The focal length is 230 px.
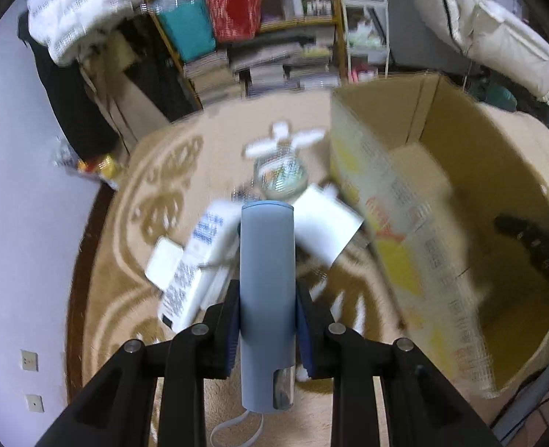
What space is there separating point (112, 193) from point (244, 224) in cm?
122.8

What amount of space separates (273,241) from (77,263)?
1.136 meters

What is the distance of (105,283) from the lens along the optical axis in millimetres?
262

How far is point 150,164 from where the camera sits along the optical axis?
0.362 metres

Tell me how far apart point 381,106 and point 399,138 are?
0.070m

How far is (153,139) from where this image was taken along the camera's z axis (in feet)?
1.328

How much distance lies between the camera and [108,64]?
0.516 m

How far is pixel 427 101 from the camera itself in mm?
181

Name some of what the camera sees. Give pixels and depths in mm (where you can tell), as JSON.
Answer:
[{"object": "blanket", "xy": [130, 227], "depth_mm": 297}, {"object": "glass jar", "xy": [280, 175]}, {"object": "small white case", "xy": [164, 262], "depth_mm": 222}, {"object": "box", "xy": [436, 216]}, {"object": "blue-grey cylinder", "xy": [267, 281], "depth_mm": 101}]

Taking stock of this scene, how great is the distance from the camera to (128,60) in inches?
22.88

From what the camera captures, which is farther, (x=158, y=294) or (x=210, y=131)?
(x=210, y=131)

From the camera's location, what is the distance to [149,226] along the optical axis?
287 millimetres

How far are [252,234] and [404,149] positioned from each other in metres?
0.246

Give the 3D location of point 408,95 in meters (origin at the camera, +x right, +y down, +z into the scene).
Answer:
(0.137, -0.130, 0.173)

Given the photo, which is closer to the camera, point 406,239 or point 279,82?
point 406,239

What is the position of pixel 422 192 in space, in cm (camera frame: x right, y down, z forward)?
(17.1, -3.6, 22.0)

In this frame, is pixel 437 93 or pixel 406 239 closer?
pixel 406 239

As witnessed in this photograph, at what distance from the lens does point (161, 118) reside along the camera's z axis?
0.817 meters
